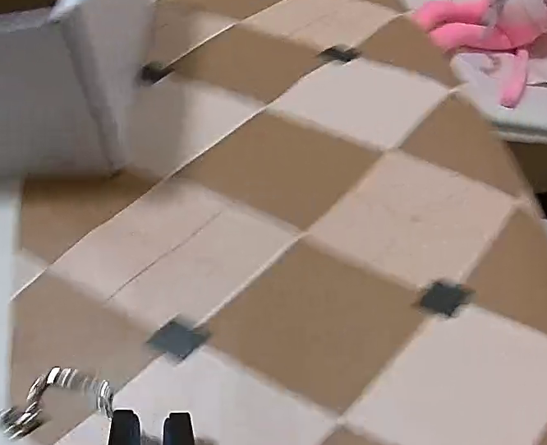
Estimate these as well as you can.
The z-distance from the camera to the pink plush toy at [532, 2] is 610 mm.
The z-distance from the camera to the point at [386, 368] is 139 mm.
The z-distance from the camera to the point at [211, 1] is 241 mm.
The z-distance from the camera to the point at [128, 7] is 179 mm.
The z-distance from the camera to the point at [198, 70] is 209 mm.
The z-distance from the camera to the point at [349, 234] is 166 mm.
